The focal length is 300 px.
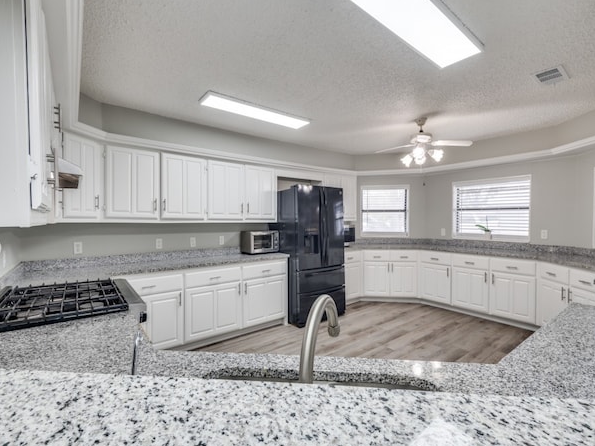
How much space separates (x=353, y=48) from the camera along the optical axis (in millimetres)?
2069

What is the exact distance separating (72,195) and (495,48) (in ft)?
11.8

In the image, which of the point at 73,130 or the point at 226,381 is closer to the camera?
the point at 226,381

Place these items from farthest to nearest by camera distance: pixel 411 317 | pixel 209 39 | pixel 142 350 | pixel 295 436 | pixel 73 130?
pixel 411 317 > pixel 73 130 > pixel 209 39 > pixel 142 350 > pixel 295 436

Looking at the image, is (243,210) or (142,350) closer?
(142,350)

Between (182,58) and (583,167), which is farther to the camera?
(583,167)

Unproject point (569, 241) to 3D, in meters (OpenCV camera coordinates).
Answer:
(3.44, 0.24, 3.68)

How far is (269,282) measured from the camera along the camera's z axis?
3702 mm

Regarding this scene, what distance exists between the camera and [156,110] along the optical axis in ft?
10.6

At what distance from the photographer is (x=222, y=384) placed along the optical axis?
45 cm

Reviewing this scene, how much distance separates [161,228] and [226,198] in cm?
83

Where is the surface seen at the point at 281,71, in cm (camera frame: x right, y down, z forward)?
(-13, -121, 240)

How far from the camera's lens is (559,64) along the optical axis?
7.38ft

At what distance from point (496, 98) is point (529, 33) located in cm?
108

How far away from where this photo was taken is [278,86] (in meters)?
2.65

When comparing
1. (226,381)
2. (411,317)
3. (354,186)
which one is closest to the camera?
(226,381)

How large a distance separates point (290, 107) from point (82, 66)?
177cm

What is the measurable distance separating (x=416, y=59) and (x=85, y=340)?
260cm

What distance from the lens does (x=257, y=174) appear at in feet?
13.1

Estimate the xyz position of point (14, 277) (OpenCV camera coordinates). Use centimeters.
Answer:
(-212, 41, 224)

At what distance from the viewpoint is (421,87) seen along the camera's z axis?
8.68 ft

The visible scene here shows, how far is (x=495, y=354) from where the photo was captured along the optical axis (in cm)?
299

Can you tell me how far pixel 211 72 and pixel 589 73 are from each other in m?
3.07
